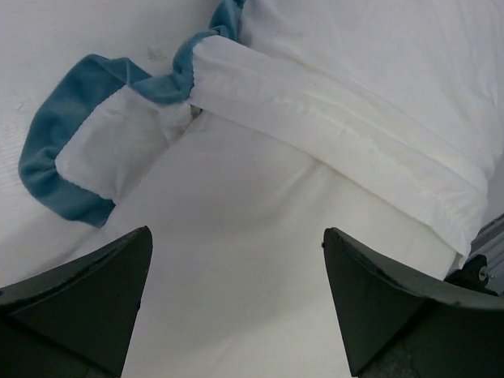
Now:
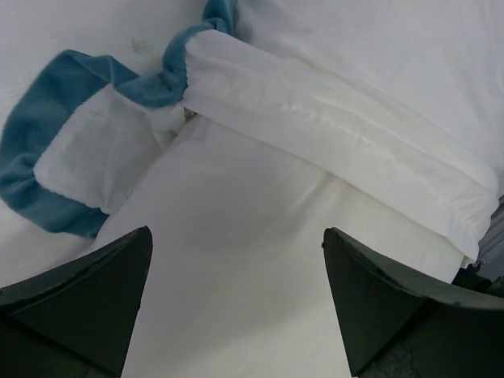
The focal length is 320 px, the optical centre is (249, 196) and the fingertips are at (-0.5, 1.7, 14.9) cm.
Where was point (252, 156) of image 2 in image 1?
[249, 146]
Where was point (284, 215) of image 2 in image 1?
[274, 202]
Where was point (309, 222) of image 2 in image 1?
[298, 209]
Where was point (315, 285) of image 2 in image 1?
[304, 278]
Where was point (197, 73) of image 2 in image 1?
[202, 73]
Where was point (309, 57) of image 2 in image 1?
[300, 57]
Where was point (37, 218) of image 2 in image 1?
[56, 206]
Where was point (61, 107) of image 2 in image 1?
[83, 106]
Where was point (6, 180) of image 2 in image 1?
[31, 169]
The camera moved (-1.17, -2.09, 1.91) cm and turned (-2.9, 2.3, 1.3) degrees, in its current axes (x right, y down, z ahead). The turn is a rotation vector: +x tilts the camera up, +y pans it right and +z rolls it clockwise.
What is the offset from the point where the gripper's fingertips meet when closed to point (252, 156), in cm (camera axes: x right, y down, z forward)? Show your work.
In image 1: (249, 146)
Lens distortion: small
Without the rotation = (249, 146) rotated by (2.9, -2.3, -1.3) degrees = (235, 129)
Disparity in y = 129 − 156 = -27 px
Pixels from centre = 129 − 196 = -67 px
Depth = (focal length × move down − pixels from centre × move ahead) / disparity = (320 × (-2.09) − (-67) × 1.91) / (-27) = (-668.8 − (-127.97)) / (-27) = -540.83 / (-27) = 20.0 cm
Right of the camera = (x − centre x) × depth / focal length = (252 − 249) × 20.0 / 320 = 0.2 cm
Down from the camera = (y − centre y) × depth / focal length = (156 − 196) × 20.0 / 320 = -2.5 cm
From the fingertips = (right, down, depth) − fingertips = (0.2, -2.5, 20.0) − (-0.5, 1.7, 14.9) = (0.7, -4.2, 5.1) cm
If I closed now, would that point be between the fingertips? no
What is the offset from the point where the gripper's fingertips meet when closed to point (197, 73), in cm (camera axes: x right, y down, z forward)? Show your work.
In image 1: (202, 73)
Lens distortion: small
Without the rotation = (202, 73) rotated by (2.9, -2.3, -1.3) degrees = (185, 54)
Disparity in y = 54 − 73 = -19 px
Pixels from centre = 54 − 196 = -142 px
Depth = (focal length × move down − pixels from centre × move ahead) / disparity = (320 × (-2.09) − (-142) × 1.91) / (-19) = (-668.8 − (-271.22)) / (-19) = -397.58 / (-19) = 20.9 cm
Right of the camera = (x − centre x) × depth / focal length = (197 − 249) × 20.9 / 320 = -3.4 cm
Down from the camera = (y − centre y) × depth / focal length = (73 − 196) × 20.9 / 320 = -8.0 cm
From the fingertips = (right, down, depth) − fingertips = (-3.4, -8.0, 20.9) − (-0.5, 1.7, 14.9) = (-2.9, -9.7, 6.0) cm
If I closed now, would that point be between the fingertips? no
